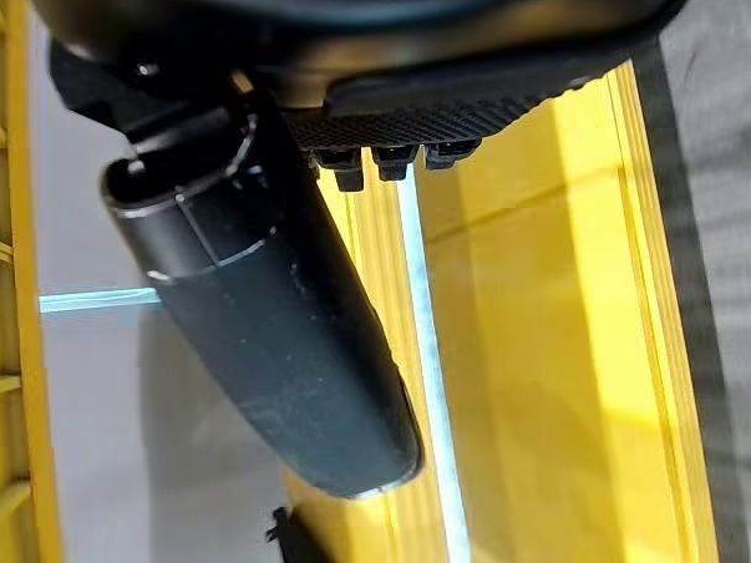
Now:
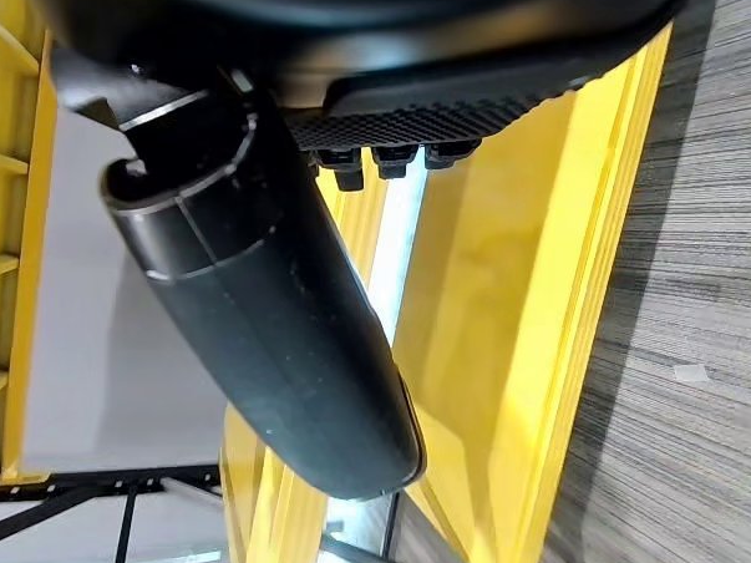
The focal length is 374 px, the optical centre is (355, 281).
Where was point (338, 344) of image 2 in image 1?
on the gripper
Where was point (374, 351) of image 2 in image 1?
on the gripper
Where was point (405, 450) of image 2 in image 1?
on the gripper
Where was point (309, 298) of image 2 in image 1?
on the gripper
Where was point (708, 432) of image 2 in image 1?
out of view
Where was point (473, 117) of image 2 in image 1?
on the gripper
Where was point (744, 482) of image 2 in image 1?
out of view
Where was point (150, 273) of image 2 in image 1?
on the gripper
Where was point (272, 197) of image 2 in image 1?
on the gripper
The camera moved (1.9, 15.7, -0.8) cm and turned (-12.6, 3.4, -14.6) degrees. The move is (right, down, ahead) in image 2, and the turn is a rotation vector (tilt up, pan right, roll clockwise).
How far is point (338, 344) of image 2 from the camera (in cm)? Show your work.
Match in image 1: it moves with the camera, so can't triangulate
Estimated depth ≈ 6.6 cm
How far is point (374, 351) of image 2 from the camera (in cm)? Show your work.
Match in image 1: it moves with the camera, so can't triangulate
Estimated depth ≈ 7.3 cm
